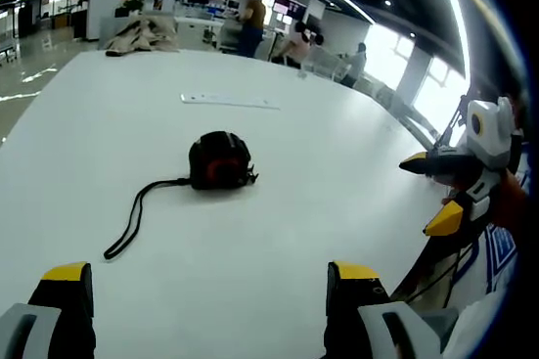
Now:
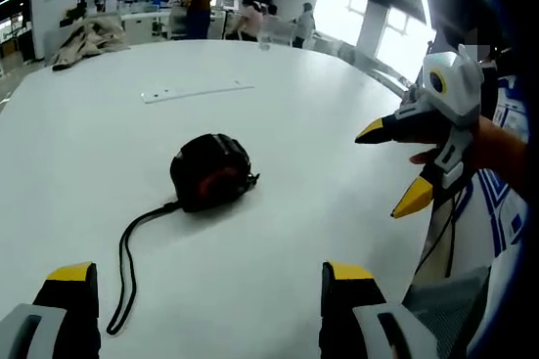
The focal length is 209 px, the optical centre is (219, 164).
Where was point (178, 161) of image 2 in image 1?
[196, 146]
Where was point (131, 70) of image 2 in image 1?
[177, 72]
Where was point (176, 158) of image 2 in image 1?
[195, 144]
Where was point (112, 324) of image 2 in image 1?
[111, 250]
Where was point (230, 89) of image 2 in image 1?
[258, 106]
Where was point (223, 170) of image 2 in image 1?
[228, 159]
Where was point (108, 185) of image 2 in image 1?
[138, 155]
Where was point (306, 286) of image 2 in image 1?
[274, 272]
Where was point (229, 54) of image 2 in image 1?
[268, 75]
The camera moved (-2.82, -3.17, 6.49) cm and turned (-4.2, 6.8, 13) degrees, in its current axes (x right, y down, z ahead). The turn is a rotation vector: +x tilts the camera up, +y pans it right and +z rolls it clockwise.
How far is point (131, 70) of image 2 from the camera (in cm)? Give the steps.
In image 1: (177, 72)
Lens distortion: too large to triangulate
Estimated depth ~ 54.5 cm
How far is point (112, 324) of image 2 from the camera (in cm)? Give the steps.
In image 1: (111, 250)
Lens distortion: too large to triangulate
Estimated depth ~ 13.4 cm
